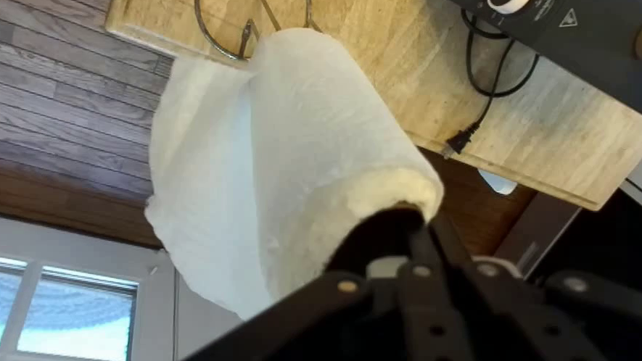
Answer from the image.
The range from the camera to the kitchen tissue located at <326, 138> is seventeen centimetres.
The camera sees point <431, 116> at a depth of seventy-two centimetres.
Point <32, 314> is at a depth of one hundred forty-six centimetres.
